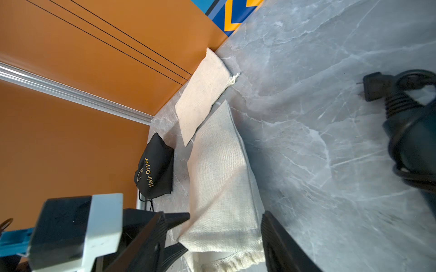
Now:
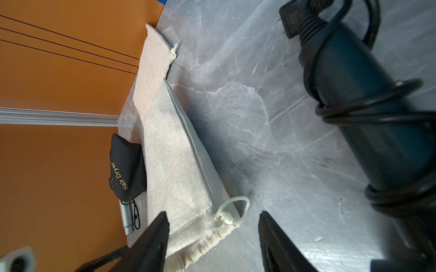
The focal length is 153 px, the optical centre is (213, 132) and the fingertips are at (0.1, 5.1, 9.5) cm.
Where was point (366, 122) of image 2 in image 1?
out of view
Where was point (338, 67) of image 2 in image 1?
[431, 143]
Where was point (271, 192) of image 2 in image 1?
[322, 232]
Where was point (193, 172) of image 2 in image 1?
[244, 189]
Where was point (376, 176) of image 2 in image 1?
out of view
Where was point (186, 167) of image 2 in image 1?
[239, 181]
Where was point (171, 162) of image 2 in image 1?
[223, 175]
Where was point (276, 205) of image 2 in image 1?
[326, 246]
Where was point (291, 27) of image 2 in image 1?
[372, 94]
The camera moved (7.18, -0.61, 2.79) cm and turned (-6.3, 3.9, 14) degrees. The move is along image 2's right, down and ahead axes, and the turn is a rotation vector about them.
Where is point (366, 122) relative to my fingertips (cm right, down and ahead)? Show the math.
Same point in image 1: out of view, so can't triangulate
Estimated depth: about 8.1 cm
Right of the camera = (x - centre x) * depth / focal length = (366 - 213) * 8.1 / 153 = 8.1 cm
Down from the camera = (y - centre y) * depth / focal length = (122 - 132) * 8.1 / 153 = -0.5 cm
From the fingertips = (right, down, depth) - fingertips = (8.1, -0.5, 8.1) - (0.1, 5.1, 9.5) = (8.0, -5.6, -1.4) cm
Is that point where the fingertips would close? no
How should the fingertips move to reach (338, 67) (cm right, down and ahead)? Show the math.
Same point in image 1: (431, 143)
Lens distortion: small
With the camera's turn undone = (431, 143) rotated by (6.3, -3.9, -14) degrees = (400, 78)
Disparity in x = 400 - 338 = 62 px
Pixels from centre = 400 - 213 = 187 px
Depth = (focal length * move right - pixels from centre * move ahead) / disparity = (153 * 7.18 - 187 * 2.79) / 62 = (1098.54 - 521.73) / 62 = 576.81 / 62 = 9.3 cm
Right of the camera: about 7.7 cm
Down from the camera: about -3.7 cm
From the fingertips = (right, down, depth) - fingertips = (7.7, -3.7, 9.3) - (0.1, 5.1, 9.5) = (7.6, -8.8, -0.2) cm
Is that point where the fingertips would close? no
